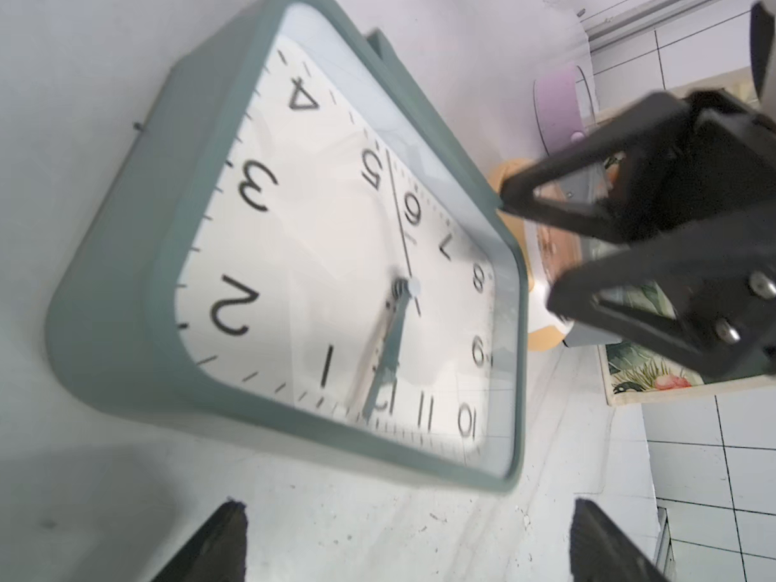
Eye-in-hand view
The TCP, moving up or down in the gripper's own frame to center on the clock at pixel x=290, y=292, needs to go 37 millimetres up.
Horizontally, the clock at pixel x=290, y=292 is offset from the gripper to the left.
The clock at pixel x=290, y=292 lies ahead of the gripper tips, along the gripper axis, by 30 millimetres.
